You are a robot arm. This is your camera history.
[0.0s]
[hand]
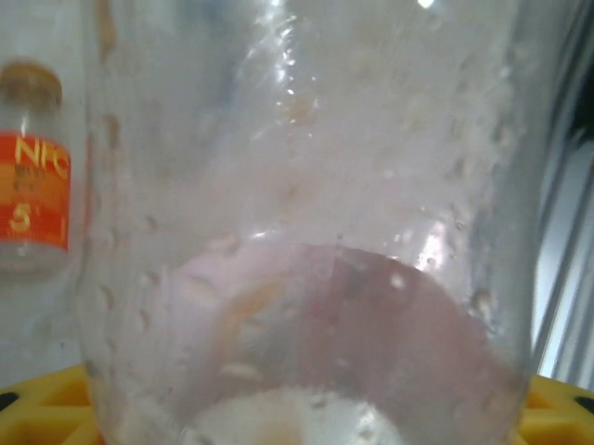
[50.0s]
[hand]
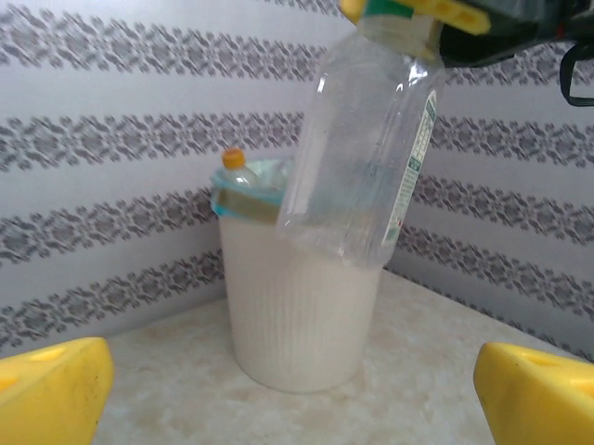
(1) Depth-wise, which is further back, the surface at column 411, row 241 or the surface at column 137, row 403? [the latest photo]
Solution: The surface at column 411, row 241, I'd say.
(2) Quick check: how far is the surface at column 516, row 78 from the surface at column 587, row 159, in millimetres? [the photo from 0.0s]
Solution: Roughly 160 millimeters.
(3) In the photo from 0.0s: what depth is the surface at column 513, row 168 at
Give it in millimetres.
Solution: Close to 235 millimeters.
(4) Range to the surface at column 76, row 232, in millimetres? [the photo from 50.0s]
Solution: It's about 569 millimeters away.
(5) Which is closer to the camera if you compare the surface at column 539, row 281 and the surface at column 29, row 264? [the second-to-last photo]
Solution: The surface at column 29, row 264 is nearer the lens.
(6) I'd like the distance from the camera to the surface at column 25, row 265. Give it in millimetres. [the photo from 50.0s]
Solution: Close to 535 millimeters.
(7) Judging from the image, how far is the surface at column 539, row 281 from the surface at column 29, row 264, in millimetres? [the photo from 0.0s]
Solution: That's roughly 397 millimeters.
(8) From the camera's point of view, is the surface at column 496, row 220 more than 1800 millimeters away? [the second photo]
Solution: no
